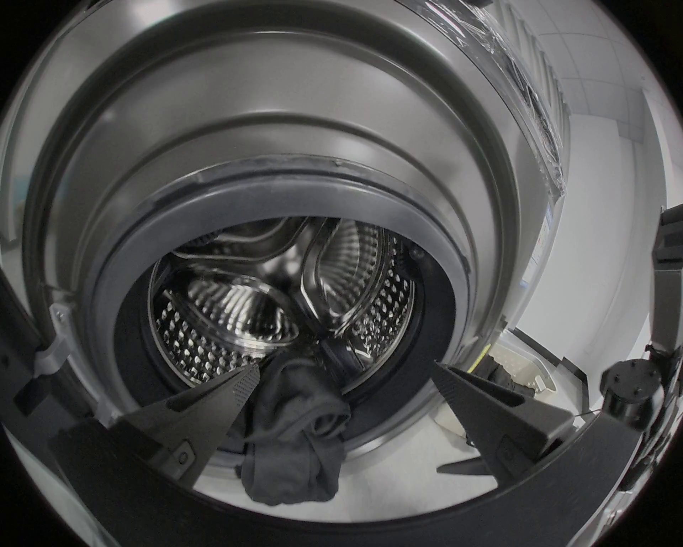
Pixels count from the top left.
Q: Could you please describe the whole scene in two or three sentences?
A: A wide-angle view looks into the open front of a washing machine with a shiny, perforated metal drum. A dark piece of fabric hangs over the lower edge of the opening, between the two dark jaws of a gripper. To the right, there are pale walls and a light-coloured container on the floor with something dark in it.
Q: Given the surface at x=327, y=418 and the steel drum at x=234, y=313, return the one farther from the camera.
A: the steel drum at x=234, y=313
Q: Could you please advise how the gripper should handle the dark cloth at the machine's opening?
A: Close the jaws gently around a bunched fold of the cloth and lift it slowly so it doesn't snag on the rim.
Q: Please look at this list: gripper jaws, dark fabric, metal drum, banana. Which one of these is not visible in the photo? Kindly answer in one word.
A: Banana
